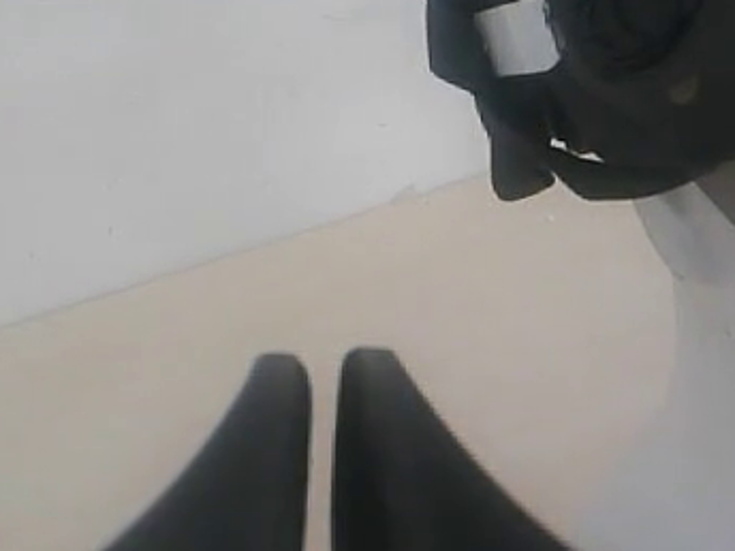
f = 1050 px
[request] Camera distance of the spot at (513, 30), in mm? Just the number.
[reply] 304
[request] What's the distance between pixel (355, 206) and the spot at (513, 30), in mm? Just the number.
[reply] 508
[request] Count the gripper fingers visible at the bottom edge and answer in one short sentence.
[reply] There are two gripper fingers.
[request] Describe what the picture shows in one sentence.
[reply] Two dark gripper fingers point up from the bottom edge over a beige and pale grey surface, with a black object partly in view at the top right.
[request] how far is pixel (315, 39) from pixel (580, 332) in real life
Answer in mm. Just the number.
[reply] 269
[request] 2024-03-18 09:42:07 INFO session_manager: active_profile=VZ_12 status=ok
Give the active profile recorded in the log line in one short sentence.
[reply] The active profile is VZ_12.
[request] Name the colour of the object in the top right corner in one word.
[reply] Black
